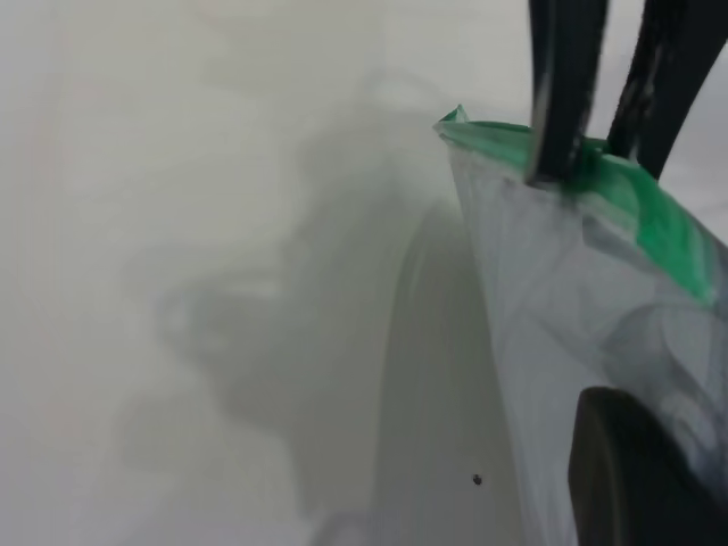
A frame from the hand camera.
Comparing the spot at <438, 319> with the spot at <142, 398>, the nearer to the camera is the spot at <142, 398>.
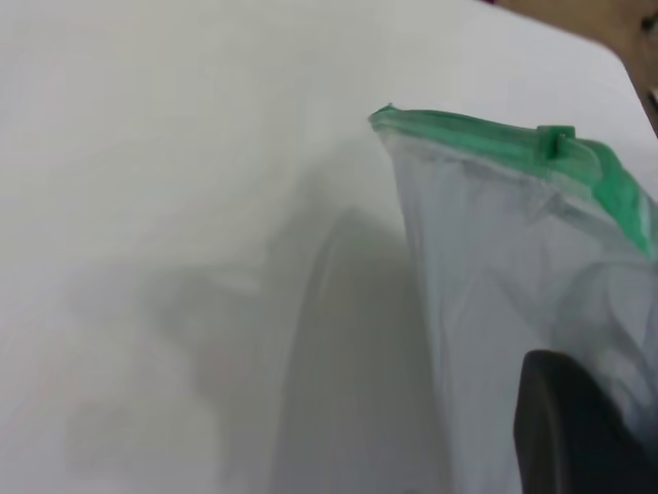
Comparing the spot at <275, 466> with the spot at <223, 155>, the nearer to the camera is the spot at <275, 466>.
